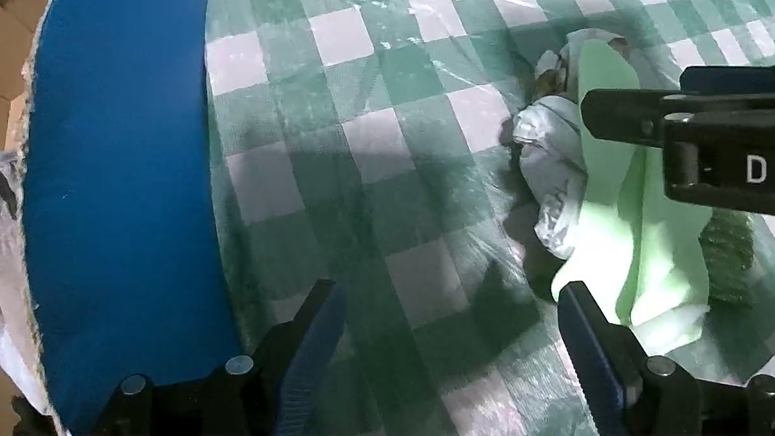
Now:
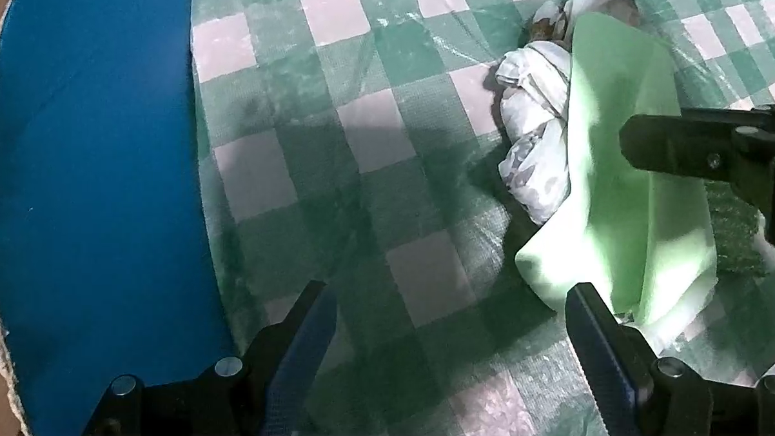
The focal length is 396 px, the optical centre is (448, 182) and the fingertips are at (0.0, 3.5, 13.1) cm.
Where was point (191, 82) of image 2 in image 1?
[204, 94]
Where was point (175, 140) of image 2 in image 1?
[189, 147]
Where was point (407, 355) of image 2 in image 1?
[404, 355]
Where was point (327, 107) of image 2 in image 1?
[334, 122]
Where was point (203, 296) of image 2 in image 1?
[213, 295]
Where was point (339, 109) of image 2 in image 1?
[344, 125]
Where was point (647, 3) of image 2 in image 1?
[635, 29]
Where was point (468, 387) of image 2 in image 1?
[461, 387]
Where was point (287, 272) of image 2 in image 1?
[293, 273]
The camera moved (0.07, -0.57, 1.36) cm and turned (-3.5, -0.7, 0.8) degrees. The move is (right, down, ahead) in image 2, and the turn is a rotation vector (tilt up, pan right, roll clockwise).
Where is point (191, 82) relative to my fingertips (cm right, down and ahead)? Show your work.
Same point in image 1: (204, 94)
Lens distortion: too large to triangulate
Estimated depth ≈ 15.5 cm
Right of the camera ≈ -12.2 cm
Down from the camera ≈ -4.8 cm
Offset = (right, down, depth) − fingertips = (-12.2, -4.8, 15.5) − (0.0, 3.5, 13.1) = (-12.2, -8.3, 2.4) cm
Between the fingers? no
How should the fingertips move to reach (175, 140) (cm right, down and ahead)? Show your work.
Same point in image 1: (189, 147)
Lens distortion: too large to triangulate
Estimated depth ≈ 13.3 cm
Right of the camera ≈ -11.2 cm
Down from the camera ≈ -1.7 cm
Offset = (right, down, depth) − fingertips = (-11.2, -1.7, 13.3) − (0.0, 3.5, 13.1) = (-11.2, -5.2, 0.2) cm
Between the fingers? no
